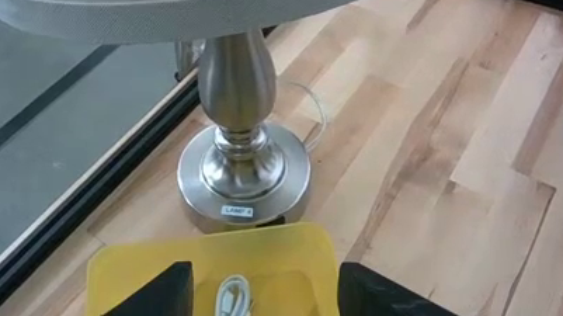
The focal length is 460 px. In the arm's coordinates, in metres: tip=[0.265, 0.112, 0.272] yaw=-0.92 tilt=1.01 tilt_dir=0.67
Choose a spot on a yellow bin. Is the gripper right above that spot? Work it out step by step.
Yellow bin: at (124, 282)
Going straight down, the gripper lands: below the picture
Error right in the picture ≈ -0.103 m
Error up in the picture ≈ 0.124 m
Picture right, in the arm's axes = (cos(yaw), sin(yaw)) = (cos(-0.92), sin(-0.92)) = (0.606, -0.796)
Picture up, in the arm's axes = (-sin(yaw), cos(yaw)) = (0.796, 0.606)
Move = error right × picture right + error up × picture up = -0.103 × (0.606, -0.796) + 0.124 × (0.796, 0.606) = (0.036, 0.157) m
Goal = tip + move = (0.265, 0.112) + (0.036, 0.157) = (0.301, 0.269) m
Distance to move = √(0.036² + 0.157²) = 0.161 m
Lined up (within 0.02 m)? 0.161 ≥ 0.02, so no
